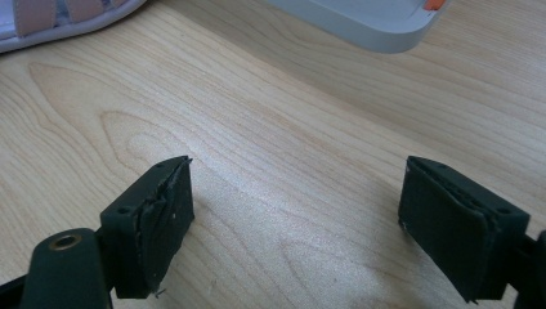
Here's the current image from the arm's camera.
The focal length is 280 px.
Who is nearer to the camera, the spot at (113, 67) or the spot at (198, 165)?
the spot at (198, 165)
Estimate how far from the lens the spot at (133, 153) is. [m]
0.114 m
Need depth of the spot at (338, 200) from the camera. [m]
0.104 m
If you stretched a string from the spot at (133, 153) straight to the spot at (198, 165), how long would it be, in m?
0.028 m
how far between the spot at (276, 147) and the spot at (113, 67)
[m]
0.093 m
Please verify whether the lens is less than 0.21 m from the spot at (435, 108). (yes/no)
yes
